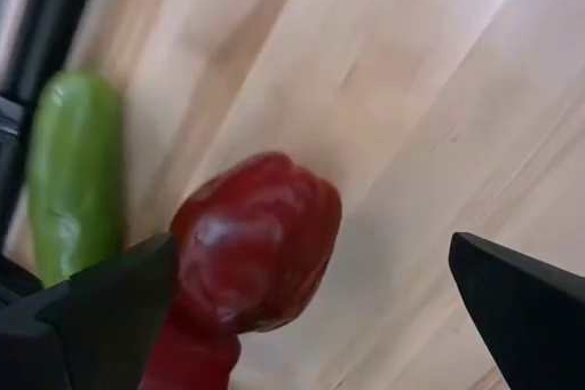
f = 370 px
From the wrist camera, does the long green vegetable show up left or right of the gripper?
Left

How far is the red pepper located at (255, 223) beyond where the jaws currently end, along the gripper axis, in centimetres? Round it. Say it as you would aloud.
Three centimetres

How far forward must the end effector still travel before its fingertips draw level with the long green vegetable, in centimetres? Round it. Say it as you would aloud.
Eight centimetres

